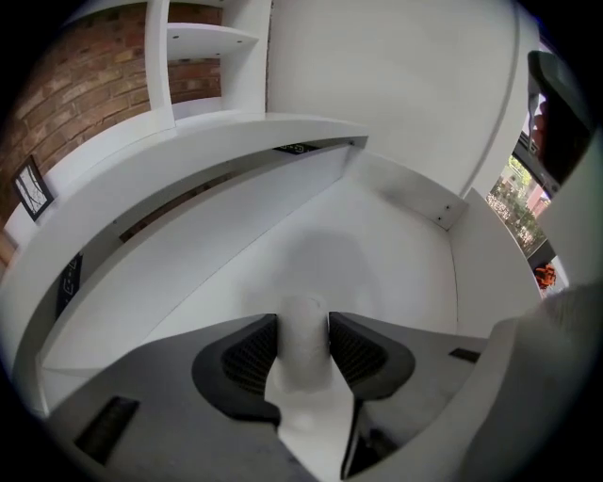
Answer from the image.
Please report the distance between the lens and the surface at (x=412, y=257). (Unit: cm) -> 18.2
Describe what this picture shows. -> A gripper with black fingertips holds a whitish object over an open white compartment of a furniture unit, with a brick wall behind it and greenery visible off to the right.
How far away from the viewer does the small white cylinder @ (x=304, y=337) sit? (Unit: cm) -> 8.3
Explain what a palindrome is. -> A palindrome is a word or phrase that reads the same forwards and backwards, such as "level".
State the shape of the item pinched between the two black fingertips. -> It is roughly cylindrical with a rounded top.
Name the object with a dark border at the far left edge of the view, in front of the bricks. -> A small dark-framed picture
